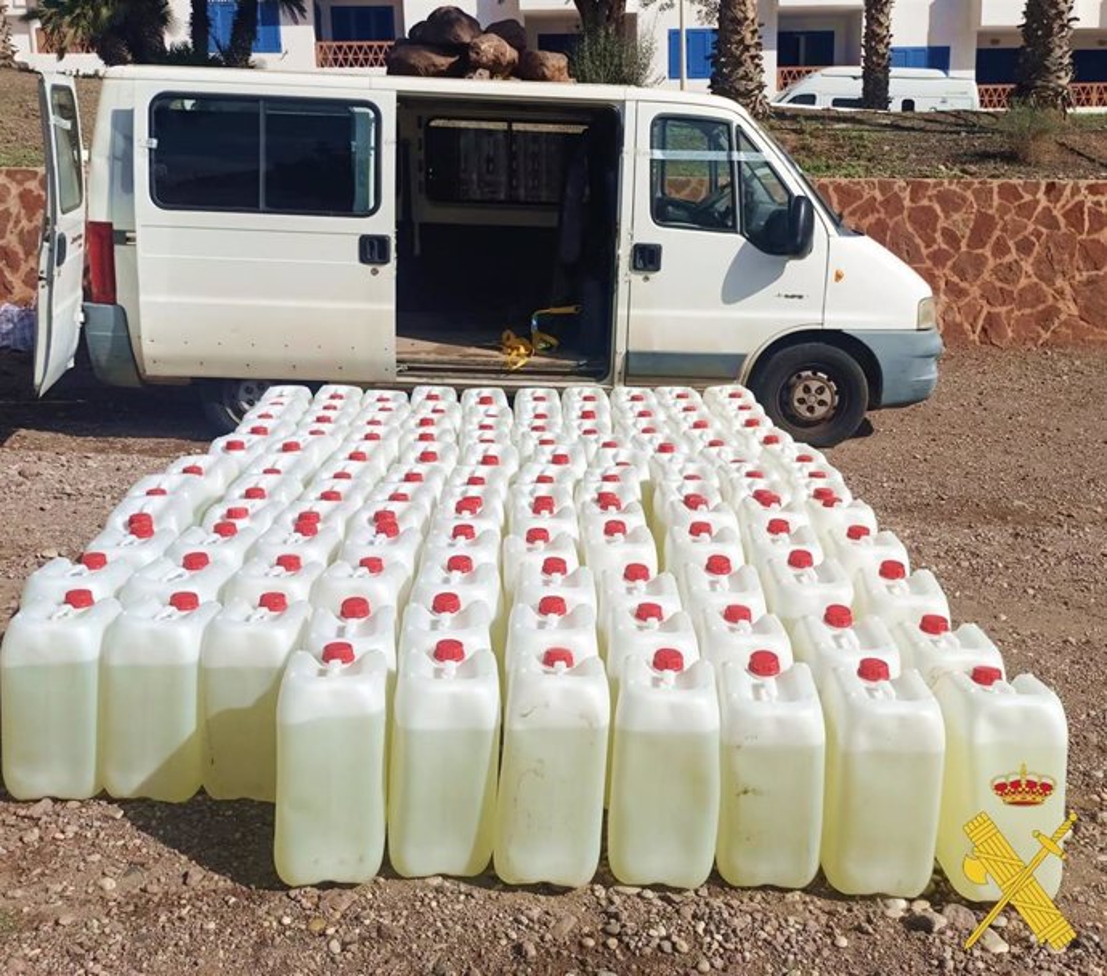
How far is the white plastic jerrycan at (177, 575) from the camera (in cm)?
401.6
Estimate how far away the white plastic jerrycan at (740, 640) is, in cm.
372.1
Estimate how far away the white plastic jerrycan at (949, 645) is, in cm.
375.4
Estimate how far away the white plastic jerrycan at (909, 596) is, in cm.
418.4
